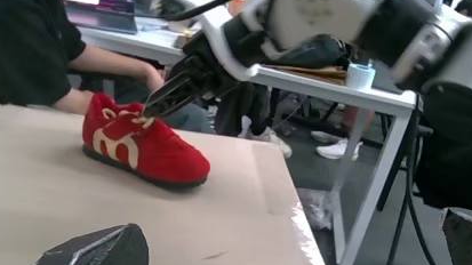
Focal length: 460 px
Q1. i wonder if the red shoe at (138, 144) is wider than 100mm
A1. No

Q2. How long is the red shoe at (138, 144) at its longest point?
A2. 147mm

